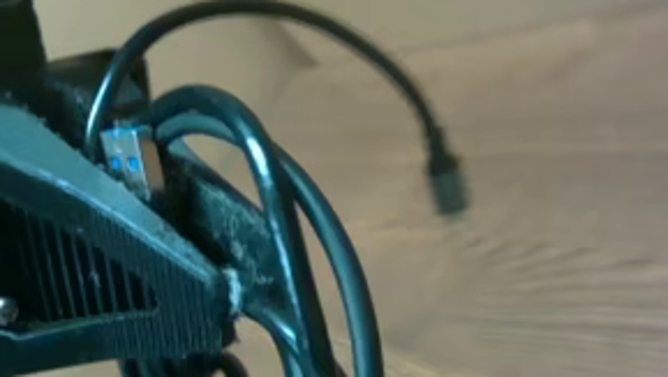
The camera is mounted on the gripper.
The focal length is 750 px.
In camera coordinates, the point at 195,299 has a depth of 13 cm.
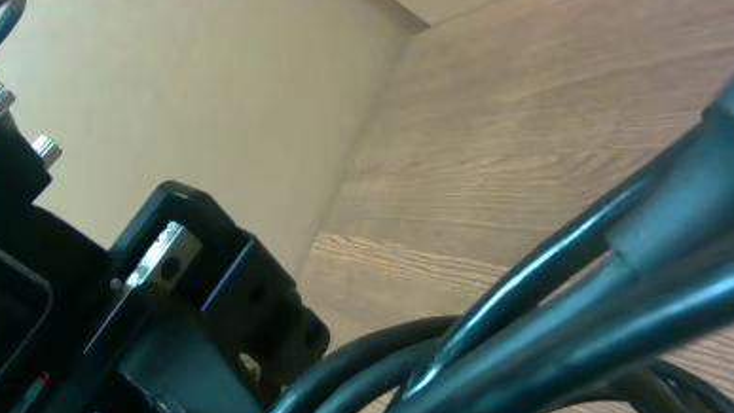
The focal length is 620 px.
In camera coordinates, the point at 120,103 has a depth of 88 cm.
